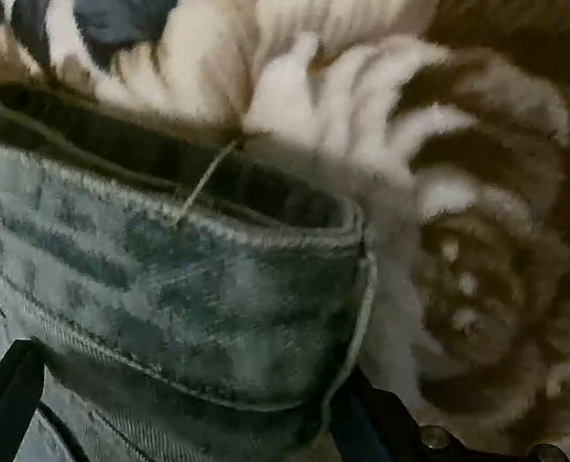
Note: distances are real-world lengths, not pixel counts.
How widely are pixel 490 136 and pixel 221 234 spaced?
0.070 m

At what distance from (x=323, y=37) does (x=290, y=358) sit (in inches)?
3.25

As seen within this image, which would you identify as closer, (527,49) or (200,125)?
(527,49)

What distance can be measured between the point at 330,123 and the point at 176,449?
0.310 ft

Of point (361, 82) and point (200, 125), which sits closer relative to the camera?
point (361, 82)

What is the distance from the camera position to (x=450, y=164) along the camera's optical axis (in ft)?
0.344

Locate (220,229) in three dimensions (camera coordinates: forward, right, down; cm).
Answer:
(8.3, -1.2, 0.0)

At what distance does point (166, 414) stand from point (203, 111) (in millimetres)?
89

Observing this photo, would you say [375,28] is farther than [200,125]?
No

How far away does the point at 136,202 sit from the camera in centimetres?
8.8

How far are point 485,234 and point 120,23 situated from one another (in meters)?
0.137

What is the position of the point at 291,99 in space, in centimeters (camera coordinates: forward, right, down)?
(11.9, 0.3, -3.6)

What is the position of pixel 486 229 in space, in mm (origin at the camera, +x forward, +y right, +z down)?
(103, 51, 0)

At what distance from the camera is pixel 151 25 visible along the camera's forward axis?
134mm

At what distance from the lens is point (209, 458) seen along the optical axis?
0.326 ft

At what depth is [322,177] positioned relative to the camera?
0.119 m

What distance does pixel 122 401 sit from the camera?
0.104 m

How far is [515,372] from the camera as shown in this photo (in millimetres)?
104

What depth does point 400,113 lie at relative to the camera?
0.108 m

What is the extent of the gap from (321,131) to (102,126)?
77 millimetres

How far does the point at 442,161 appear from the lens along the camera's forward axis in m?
0.105
